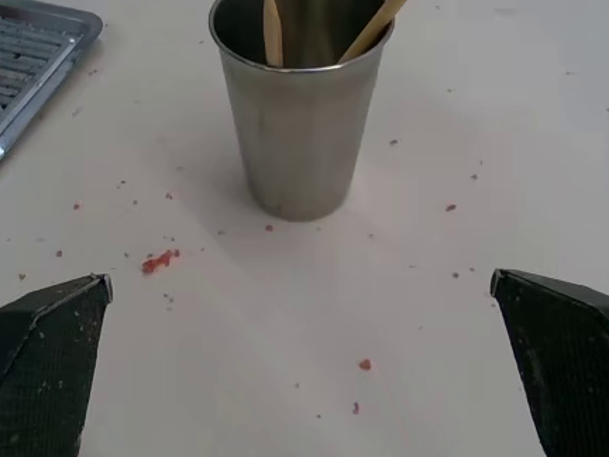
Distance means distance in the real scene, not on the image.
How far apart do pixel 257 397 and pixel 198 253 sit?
0.246 feet

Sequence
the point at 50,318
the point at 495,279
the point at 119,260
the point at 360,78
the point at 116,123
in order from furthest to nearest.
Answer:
1. the point at 116,123
2. the point at 119,260
3. the point at 360,78
4. the point at 495,279
5. the point at 50,318

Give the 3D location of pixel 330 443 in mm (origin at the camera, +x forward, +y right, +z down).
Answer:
(203, 9, 79)

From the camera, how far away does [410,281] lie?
0.806 feet

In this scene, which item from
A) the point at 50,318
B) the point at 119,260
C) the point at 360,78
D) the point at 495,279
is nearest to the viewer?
the point at 50,318

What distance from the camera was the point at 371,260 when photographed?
9.97 inches

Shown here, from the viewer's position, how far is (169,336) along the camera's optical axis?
0.754 feet

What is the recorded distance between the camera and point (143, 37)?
35.8 cm

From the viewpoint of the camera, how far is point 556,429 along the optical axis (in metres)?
0.083

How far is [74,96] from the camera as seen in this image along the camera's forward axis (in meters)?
0.319

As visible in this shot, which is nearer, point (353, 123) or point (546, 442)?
point (546, 442)

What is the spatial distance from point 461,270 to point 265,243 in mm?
89

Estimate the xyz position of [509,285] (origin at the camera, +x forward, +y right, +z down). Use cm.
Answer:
(10.0, 3.6, 1.0)

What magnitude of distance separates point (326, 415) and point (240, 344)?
0.046 m

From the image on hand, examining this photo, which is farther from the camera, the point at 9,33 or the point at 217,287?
the point at 9,33

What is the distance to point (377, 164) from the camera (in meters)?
0.286

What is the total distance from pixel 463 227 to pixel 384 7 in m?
0.109

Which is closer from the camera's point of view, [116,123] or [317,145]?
[317,145]

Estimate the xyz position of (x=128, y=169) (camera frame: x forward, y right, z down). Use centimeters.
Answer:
(28.7, -9.2, -3.0)

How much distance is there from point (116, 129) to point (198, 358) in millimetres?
149

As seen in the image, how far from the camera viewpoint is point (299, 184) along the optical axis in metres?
0.243

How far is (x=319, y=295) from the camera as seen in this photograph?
24.3 centimetres

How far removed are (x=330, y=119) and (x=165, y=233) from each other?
0.324 ft
